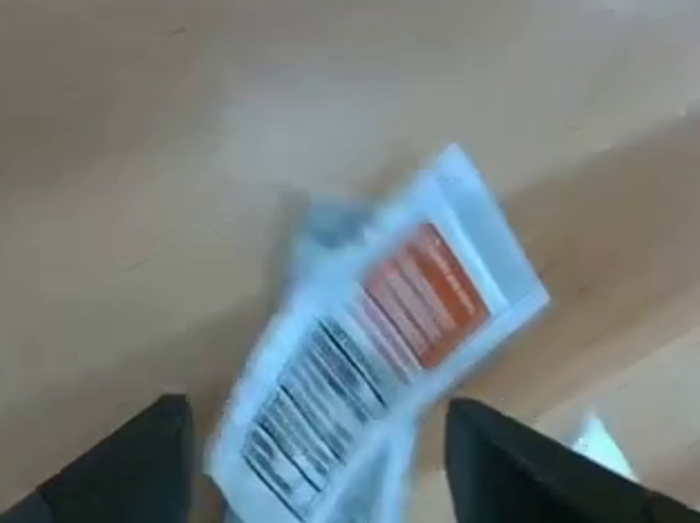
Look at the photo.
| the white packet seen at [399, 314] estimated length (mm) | 62 |
